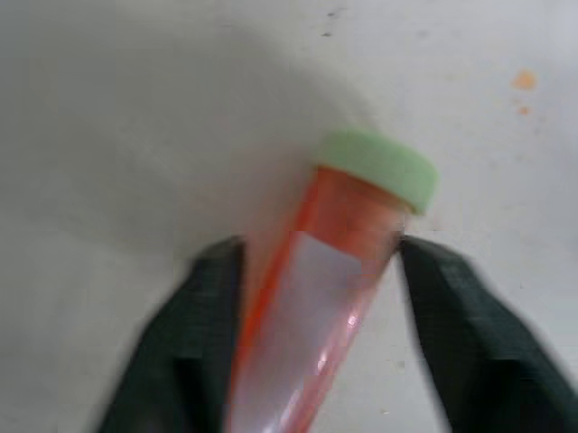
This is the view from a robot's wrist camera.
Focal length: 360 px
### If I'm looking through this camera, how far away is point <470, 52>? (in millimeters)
~121 mm

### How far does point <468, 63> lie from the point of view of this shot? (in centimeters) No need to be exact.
~12 cm

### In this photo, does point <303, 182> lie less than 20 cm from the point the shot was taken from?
Yes

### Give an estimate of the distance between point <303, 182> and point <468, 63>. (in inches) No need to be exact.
~3 in

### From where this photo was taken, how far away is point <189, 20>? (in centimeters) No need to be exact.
~9 cm

